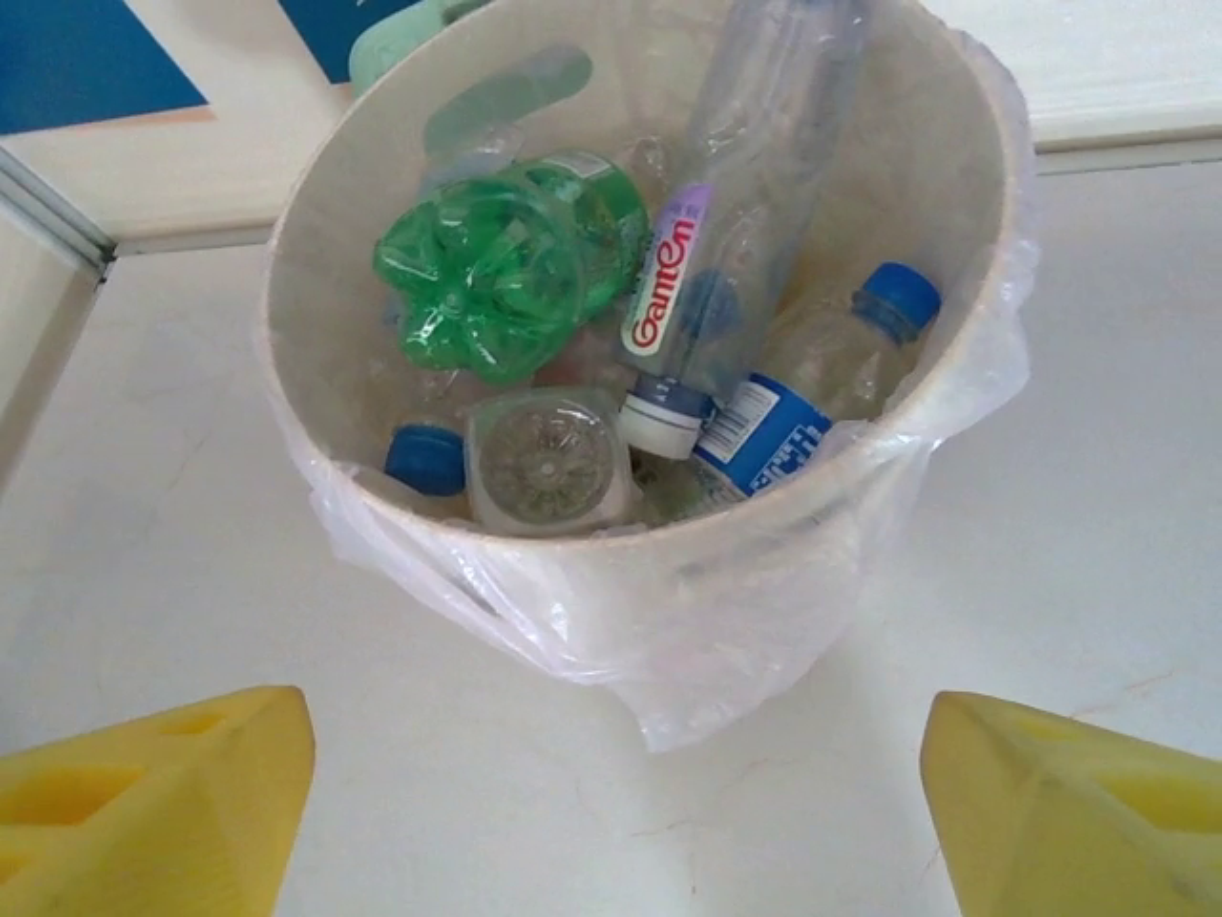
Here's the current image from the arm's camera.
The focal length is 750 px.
In a vertically flipped version of this photo, is the blue-capped bottle at [833, 363] on the left or right?
Right.
Should the camera pan left to bring the blue-capped bottle at [833, 363] to the centre of the shot?
No.
